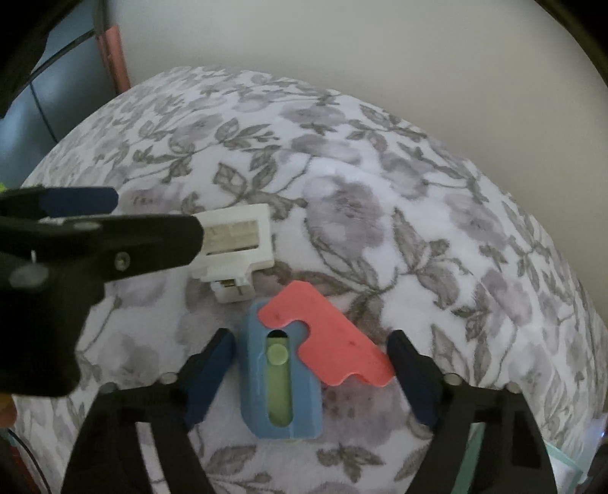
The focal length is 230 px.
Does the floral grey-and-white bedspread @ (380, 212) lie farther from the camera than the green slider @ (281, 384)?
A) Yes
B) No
A
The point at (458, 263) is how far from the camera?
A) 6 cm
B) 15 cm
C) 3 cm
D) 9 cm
B
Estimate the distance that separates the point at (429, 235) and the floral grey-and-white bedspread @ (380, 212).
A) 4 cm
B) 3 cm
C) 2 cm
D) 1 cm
A
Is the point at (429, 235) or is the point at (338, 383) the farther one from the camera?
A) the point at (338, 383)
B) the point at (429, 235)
B
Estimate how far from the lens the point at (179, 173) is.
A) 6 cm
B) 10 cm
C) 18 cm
C
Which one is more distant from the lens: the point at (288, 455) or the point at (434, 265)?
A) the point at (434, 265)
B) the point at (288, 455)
A
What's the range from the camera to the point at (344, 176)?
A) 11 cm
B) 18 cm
B
